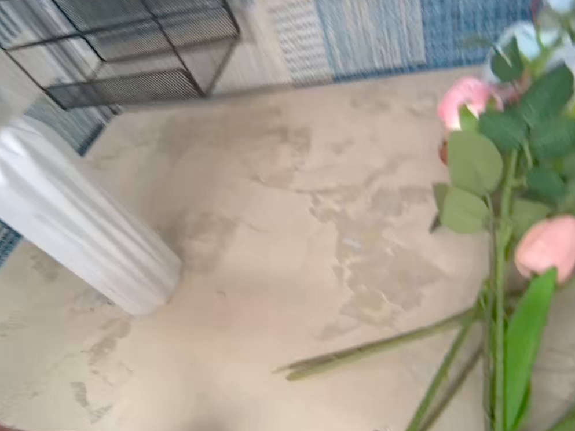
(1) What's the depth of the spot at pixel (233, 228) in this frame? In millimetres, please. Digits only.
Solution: 456
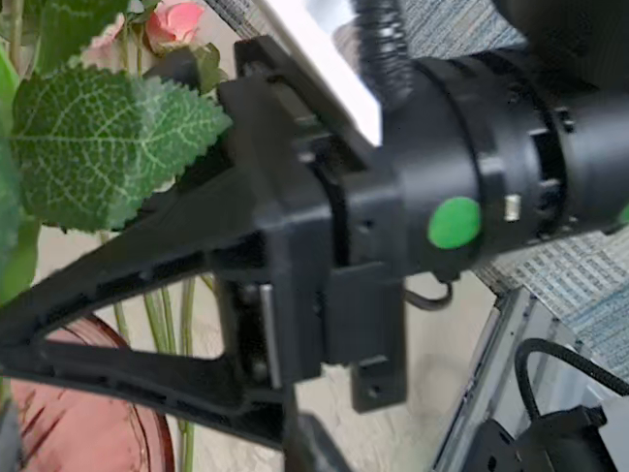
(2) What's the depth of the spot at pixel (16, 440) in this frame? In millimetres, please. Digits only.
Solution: 87
